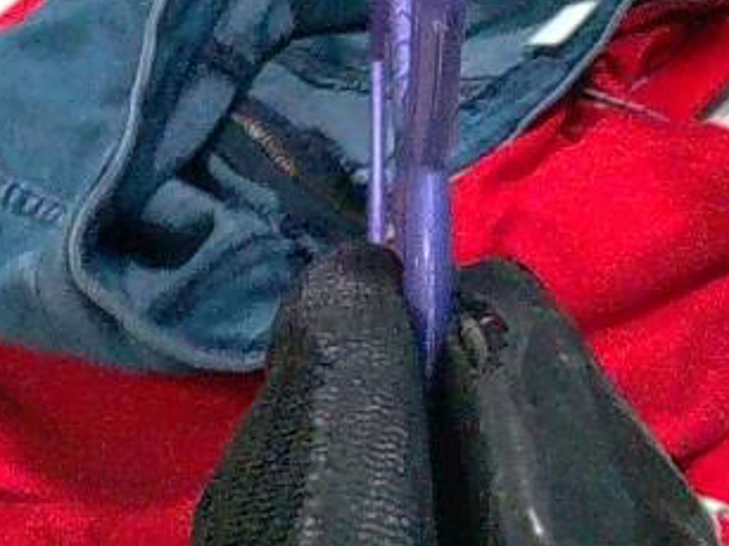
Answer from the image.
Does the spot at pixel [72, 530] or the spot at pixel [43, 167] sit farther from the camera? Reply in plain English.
My answer is the spot at pixel [43, 167].

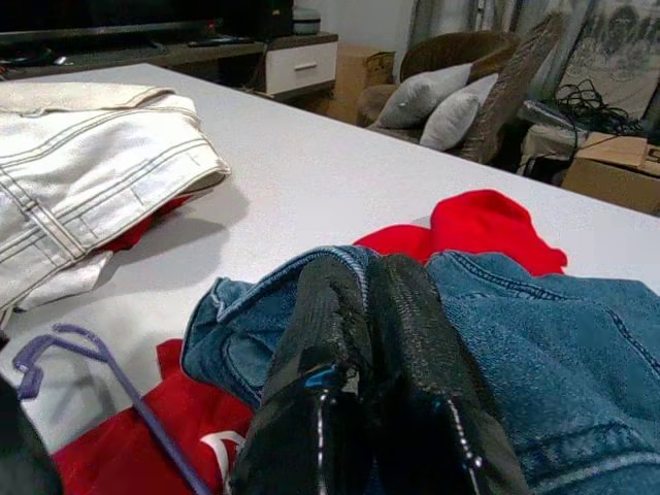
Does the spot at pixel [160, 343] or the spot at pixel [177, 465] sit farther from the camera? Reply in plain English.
My answer is the spot at pixel [160, 343].

